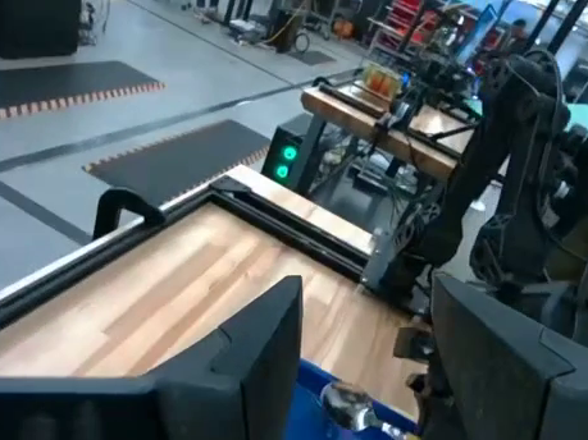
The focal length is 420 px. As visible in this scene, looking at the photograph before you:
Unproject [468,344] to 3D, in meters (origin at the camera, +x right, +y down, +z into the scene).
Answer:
(0.035, 0.025, 0.080)

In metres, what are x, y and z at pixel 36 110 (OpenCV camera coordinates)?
(-1.478, -0.633, 2.537)

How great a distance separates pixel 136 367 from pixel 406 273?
425 mm

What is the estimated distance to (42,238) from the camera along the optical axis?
1.758 m

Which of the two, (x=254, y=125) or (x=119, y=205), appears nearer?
(x=119, y=205)

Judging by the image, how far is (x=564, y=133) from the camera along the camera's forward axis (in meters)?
0.461

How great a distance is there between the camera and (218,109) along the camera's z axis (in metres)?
3.457

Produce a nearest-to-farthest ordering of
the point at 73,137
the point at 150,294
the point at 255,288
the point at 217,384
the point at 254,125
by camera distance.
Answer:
1. the point at 217,384
2. the point at 150,294
3. the point at 255,288
4. the point at 73,137
5. the point at 254,125

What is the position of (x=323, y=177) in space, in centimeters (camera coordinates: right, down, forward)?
(17.6, -24.8, 240.4)

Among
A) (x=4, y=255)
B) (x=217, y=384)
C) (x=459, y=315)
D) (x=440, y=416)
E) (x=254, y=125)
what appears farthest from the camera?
(x=254, y=125)

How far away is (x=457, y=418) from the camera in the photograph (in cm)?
39.5

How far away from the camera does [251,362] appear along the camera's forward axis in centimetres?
6.2

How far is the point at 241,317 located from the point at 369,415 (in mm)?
376

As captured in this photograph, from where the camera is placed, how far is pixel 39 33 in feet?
9.984

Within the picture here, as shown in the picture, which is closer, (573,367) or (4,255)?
(573,367)

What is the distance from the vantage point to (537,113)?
0.452m

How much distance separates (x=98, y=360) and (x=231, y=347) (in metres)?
0.447

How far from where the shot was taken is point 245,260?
0.666 m

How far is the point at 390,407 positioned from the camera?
1.633ft

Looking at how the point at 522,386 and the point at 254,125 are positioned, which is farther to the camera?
the point at 254,125

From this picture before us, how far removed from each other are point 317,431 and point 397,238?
356 mm

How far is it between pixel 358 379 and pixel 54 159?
2.183 metres

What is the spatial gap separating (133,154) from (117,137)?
0.672 feet
